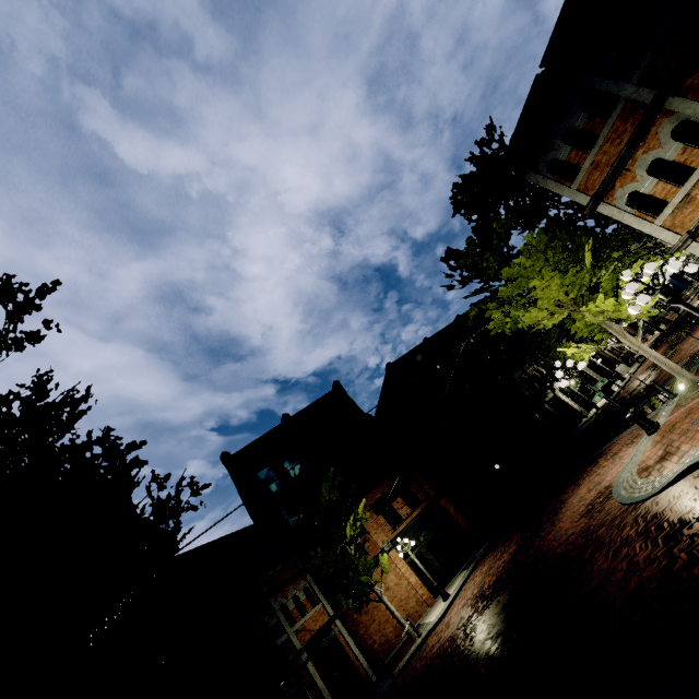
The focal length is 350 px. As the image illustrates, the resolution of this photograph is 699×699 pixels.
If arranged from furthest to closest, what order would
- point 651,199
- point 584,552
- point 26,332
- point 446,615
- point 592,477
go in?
point 446,615, point 592,477, point 651,199, point 584,552, point 26,332

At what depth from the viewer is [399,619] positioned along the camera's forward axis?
17547mm

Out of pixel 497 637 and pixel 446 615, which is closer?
pixel 497 637

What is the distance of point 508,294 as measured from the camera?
46.4 feet

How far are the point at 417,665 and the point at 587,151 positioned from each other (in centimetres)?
2011

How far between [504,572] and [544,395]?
17864 mm

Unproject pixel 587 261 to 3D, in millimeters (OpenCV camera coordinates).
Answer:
(8873, -3284, 13055)

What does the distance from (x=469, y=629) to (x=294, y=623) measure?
972cm

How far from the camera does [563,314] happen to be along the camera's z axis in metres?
13.5

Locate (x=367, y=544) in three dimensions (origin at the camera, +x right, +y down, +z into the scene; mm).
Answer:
(1146, 12403, 22234)

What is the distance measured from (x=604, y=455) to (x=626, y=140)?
12.3 metres

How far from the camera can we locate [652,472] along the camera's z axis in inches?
382

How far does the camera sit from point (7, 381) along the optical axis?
262ft

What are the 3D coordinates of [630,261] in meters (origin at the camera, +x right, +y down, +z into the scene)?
(15.92, -4.98, 19.78)

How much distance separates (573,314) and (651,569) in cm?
1087

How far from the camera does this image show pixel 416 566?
21.6 meters

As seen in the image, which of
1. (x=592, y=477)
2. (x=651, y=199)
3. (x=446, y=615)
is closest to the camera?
(x=651, y=199)

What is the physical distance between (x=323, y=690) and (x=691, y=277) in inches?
1053

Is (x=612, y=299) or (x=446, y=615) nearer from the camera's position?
(x=612, y=299)

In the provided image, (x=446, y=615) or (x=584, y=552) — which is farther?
(x=446, y=615)

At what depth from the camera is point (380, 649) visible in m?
18.9

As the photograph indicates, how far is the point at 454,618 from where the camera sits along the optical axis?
14.9 metres

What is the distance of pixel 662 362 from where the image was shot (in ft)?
39.8
